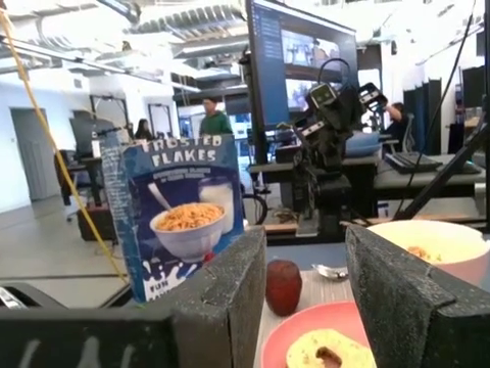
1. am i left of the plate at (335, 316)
yes
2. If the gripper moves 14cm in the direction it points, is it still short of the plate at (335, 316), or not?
yes
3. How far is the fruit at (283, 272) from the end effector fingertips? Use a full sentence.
Measured from the fingertips, the fruit at (283, 272) is 36.6cm away.
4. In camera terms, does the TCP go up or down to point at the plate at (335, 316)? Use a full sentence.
In the wrist camera frame, the gripper points at the plate at (335, 316) by going down.
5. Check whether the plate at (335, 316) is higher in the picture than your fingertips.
No.
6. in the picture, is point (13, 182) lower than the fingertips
No.
